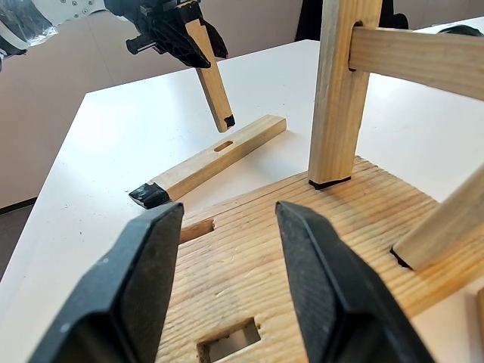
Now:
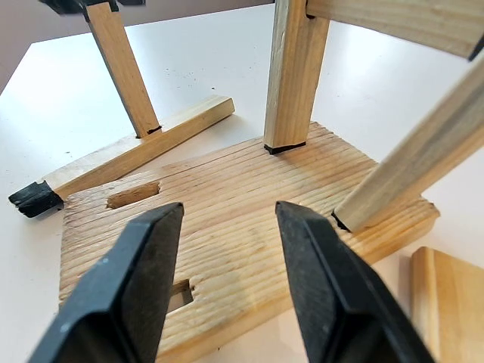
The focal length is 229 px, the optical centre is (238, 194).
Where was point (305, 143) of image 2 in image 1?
[350, 177]
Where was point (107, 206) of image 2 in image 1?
hidden
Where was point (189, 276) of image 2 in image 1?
[253, 314]
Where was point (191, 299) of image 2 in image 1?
[258, 338]
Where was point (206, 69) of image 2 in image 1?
[243, 109]
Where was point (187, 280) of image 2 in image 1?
[252, 318]
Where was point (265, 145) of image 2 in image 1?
[310, 181]
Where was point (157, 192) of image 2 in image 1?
[212, 229]
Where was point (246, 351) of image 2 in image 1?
out of view
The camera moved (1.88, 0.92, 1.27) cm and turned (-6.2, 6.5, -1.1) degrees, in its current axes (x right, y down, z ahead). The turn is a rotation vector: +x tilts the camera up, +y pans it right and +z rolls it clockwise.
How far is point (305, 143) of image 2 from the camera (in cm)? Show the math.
In image 1: (350, 177)
Lens distortion: small
Corrected for the turn = (350, 177) rotated by (6.2, -6.5, 1.1) degrees = (321, 155)
Parallax in x = 321 - 305 = 16 px
Pixels from centre = 321 - 238 = 83 px
Depth = (focal length · move right - pixels from centre · move ahead) / parallax = (229 · 1.88 - 83 · 1.27) / 16 = (430.52 - 105.41) / 16 = 325.11 / 16 = 20.3 cm
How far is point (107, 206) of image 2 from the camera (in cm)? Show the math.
In image 1: hidden, so can't triangulate
Depth by eye ≈ 16.4 cm
